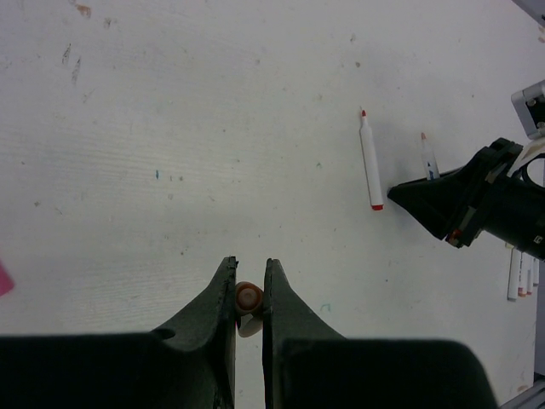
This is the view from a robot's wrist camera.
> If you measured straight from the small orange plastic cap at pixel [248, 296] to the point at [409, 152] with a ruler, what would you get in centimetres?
35.8 centimeters
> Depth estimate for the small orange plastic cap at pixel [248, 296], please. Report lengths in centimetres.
11.7 centimeters
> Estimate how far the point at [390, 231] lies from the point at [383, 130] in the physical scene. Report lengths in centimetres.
11.9 centimeters
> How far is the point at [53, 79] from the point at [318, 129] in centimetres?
22.2 centimeters
